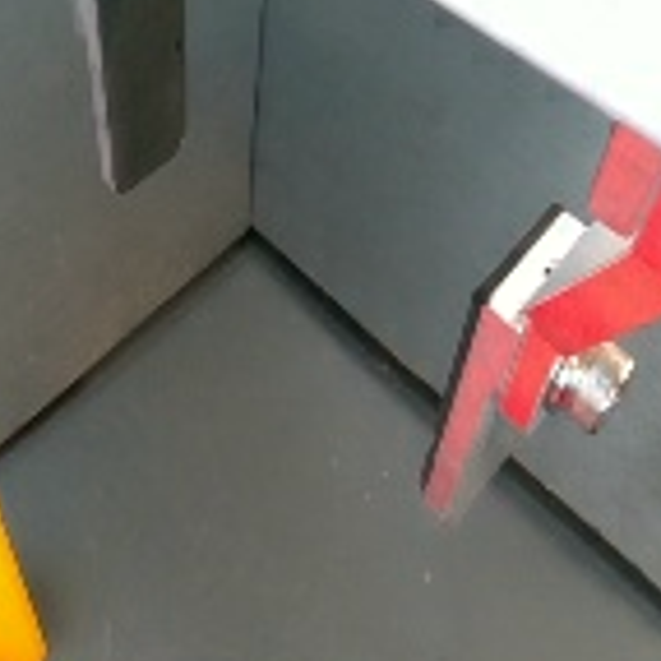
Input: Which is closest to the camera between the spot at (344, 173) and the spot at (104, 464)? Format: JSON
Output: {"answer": "spot at (104, 464)"}
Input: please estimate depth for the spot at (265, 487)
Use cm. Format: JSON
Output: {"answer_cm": 33.3}
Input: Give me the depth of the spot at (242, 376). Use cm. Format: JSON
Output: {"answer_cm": 36.7}
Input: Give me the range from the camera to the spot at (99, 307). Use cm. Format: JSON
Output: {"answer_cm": 35.4}
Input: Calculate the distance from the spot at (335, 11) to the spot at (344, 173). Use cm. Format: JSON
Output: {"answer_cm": 5.9}
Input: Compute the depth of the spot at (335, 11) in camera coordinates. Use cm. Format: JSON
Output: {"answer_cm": 38.0}
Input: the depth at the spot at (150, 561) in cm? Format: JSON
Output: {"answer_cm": 30.6}
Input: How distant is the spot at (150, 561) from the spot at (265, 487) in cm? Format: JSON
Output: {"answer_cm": 6.0}
